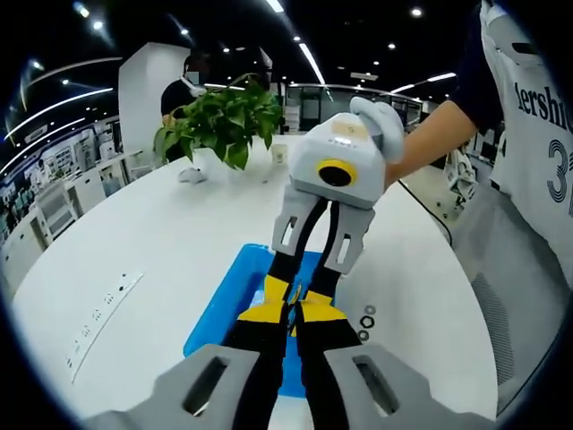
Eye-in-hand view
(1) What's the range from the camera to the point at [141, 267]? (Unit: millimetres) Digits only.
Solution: 254
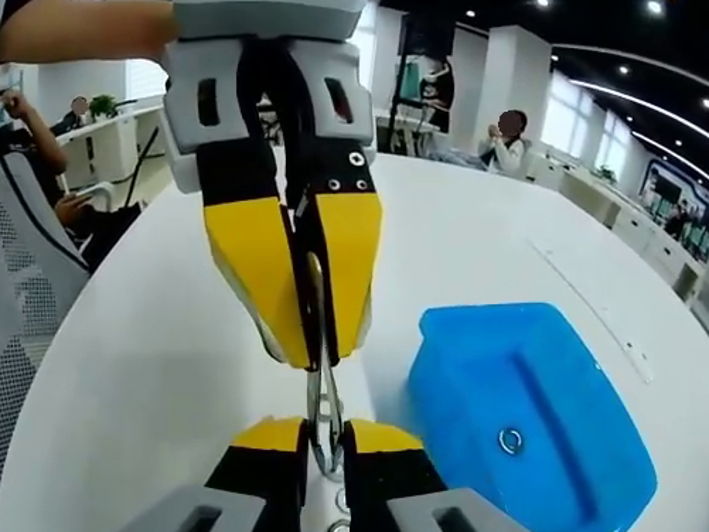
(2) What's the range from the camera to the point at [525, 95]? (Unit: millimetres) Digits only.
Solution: 3254
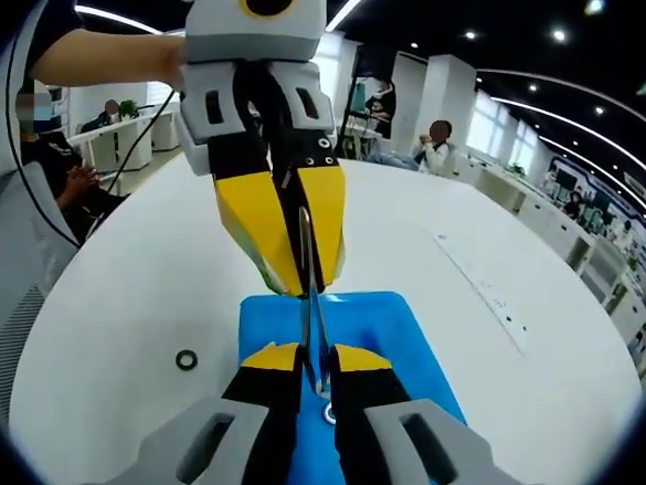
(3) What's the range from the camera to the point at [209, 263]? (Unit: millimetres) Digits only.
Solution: 241
